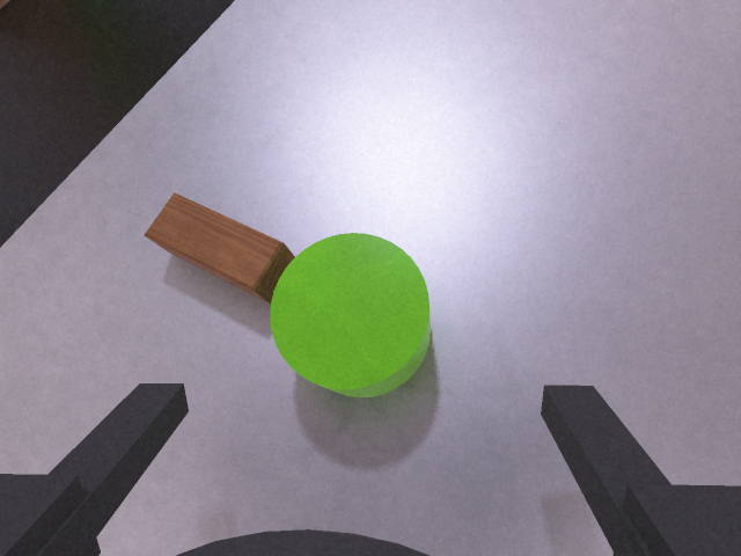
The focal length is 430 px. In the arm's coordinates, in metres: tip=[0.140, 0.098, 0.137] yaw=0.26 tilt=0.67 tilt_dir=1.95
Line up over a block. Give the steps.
Block: at (220, 246)
Spot straight below the gripper: (378, 407)
Error right in the picture ≈ -0.062 m
Error up in the picture ≈ 0.060 m
Picture right, in the arm's axes = (cos(yaw), sin(yaw)) = (cos(0.26), sin(0.26)) = (0.966, 0.257)
Picture up, in the arm's axes = (-sin(yaw), cos(yaw)) = (-0.257, 0.966)
Move = error right * picture right + error up * picture up = -0.062 * (0.966, 0.257) + 0.060 * (-0.257, 0.966) = (-0.075, 0.042) m
Goal = tip + move = (0.140, 0.098) + (-0.075, 0.042) = (0.065, 0.140) m
Length of the move = sqrt((-0.075)^2 + 0.042^2) = 0.086 m
Lined up before moving (within 0.02 m)? 0.086 >= 0.02, so no
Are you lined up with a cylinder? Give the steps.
Cylinder: at (352, 315)
Spot straight below the gripper: (378, 407)
Error right in the picture ≈ -0.005 m
Error up in the picture ≈ 0.027 m
Picture right, in the arm's axes = (cos(yaw), sin(yaw)) = (cos(0.26), sin(0.26)) = (0.966, 0.257)
Picture up, in the arm's axes = (-sin(yaw), cos(yaw)) = (-0.257, 0.966)
Move = error right * picture right + error up * picture up = -0.005 * (0.966, 0.257) + 0.027 * (-0.257, 0.966) = (-0.012, 0.025) m
Goal = tip + move = (0.140, 0.098) + (-0.012, 0.025) = (0.128, 0.123) m
Length of the move = sqrt((-0.012)^2 + 0.025^2) = 0.028 m
Lined up (within 0.02 m)? 0.028 >= 0.02, so no
